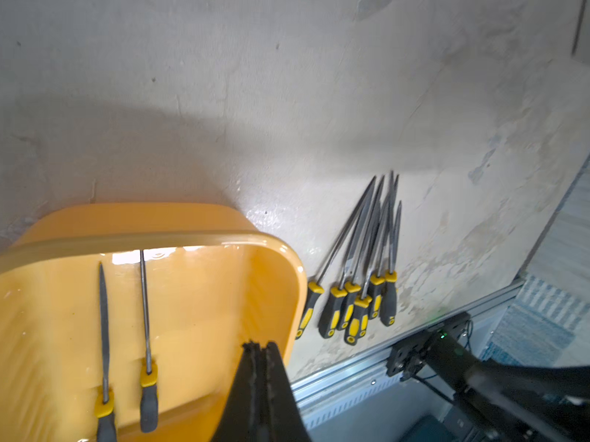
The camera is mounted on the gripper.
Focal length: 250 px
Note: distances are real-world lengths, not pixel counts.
Input: how far between the point at (481, 257) and the point at (516, 113)
Output: around 0.233 metres
Input: How far from the camera would you say the point at (358, 48) is?
Output: around 0.180 metres
Input: Give me the depth of the point at (263, 43).
Output: around 0.145 metres
Input: How far does the point at (35, 33) sit from the point at (245, 213)?
Output: around 0.140 metres
Input: Along the viewing direction, how far away is the point at (481, 257)?
Output: around 0.466 metres
Input: Estimate the real-world distance between the point at (263, 43) and the point at (398, 186).
Output: around 0.186 metres
Input: What's the camera depth reading for the point at (35, 33)?
Output: around 0.095 metres
